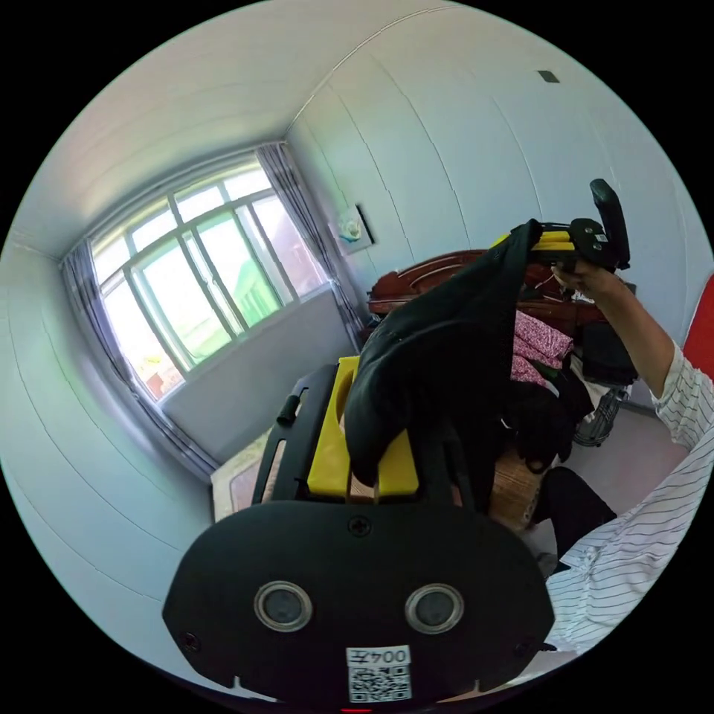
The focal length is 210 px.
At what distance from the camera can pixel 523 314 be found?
986mm
